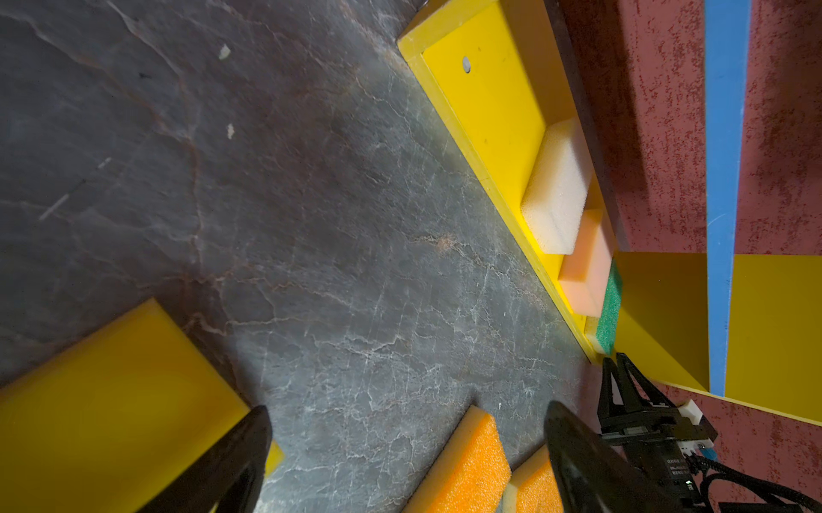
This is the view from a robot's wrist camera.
Find the gripper displacement, left-right and up-down in the camera view, that aligns it with the orange sponge at pixel [469, 474].
4cm to the right; 13cm down
What's the remaining forward stroke to the green sponge at pixel [600, 328]?
24cm
find the forward offset of the orange sponge at pixel [469, 474] from the fingertips along the gripper's pointing direction
6cm
How far do the fingertips need to slide left or right to match up with the green sponge at pixel [600, 328]?
26cm to the right
